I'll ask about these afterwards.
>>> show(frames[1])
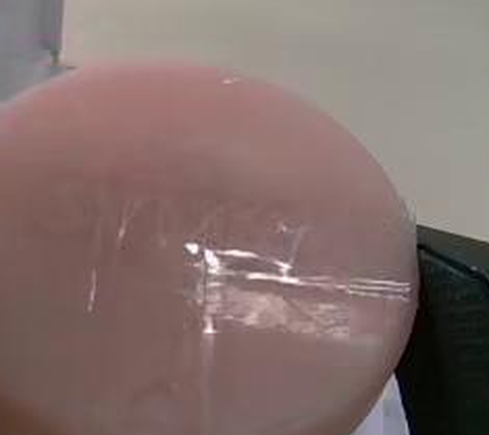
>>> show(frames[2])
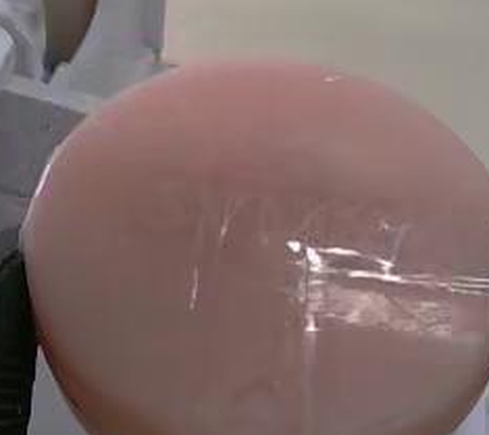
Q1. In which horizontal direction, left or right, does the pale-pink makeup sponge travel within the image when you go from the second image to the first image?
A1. left

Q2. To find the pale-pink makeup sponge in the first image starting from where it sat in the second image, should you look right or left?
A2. left

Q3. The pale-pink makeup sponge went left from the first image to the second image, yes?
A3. no

